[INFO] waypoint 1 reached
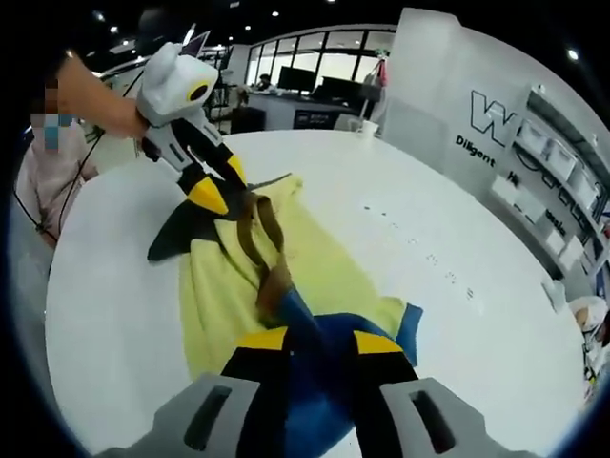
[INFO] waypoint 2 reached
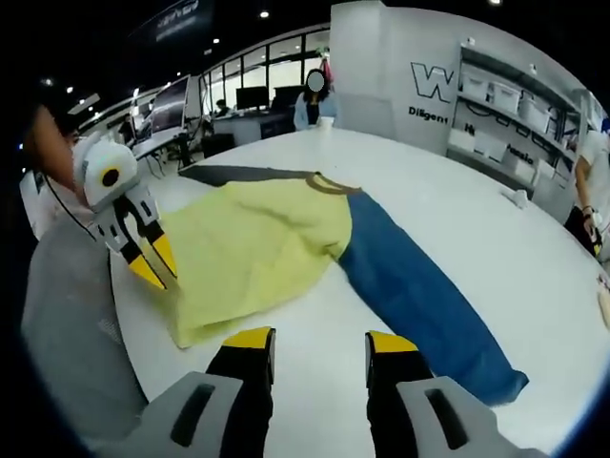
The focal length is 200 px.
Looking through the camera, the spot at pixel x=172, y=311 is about 18.5 cm away.
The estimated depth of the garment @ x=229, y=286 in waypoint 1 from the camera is 17.8 cm.
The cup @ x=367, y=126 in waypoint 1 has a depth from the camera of 71.6 cm.
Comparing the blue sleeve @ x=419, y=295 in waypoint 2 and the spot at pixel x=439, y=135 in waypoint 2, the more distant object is the spot at pixel x=439, y=135 in waypoint 2.
